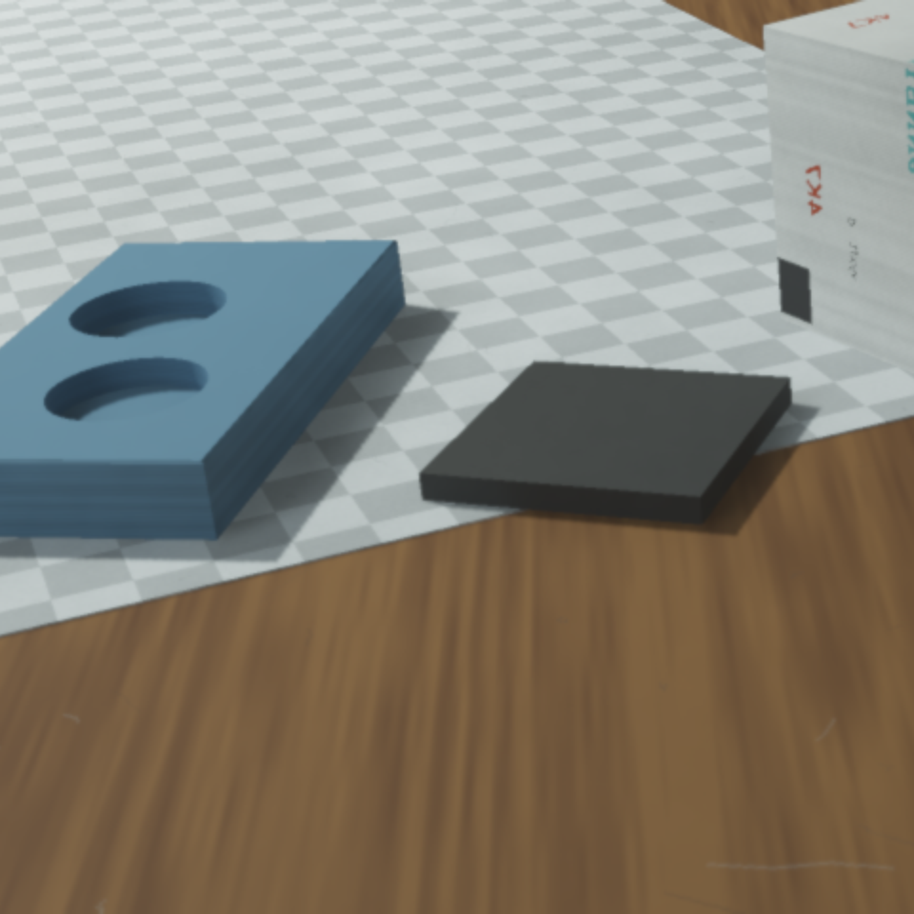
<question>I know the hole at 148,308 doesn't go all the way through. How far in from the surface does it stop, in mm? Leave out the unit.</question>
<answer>6</answer>
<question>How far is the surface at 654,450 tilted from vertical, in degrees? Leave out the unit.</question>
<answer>90</answer>
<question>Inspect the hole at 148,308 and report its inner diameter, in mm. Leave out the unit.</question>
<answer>28</answer>
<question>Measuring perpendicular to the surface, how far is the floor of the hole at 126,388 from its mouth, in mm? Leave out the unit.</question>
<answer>5</answer>
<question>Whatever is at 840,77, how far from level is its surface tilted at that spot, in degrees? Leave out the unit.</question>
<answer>90</answer>
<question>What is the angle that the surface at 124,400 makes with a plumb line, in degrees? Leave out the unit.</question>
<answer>90</answer>
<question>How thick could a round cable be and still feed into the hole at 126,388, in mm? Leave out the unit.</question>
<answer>27</answer>
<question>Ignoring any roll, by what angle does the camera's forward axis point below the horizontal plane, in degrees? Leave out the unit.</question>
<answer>24</answer>
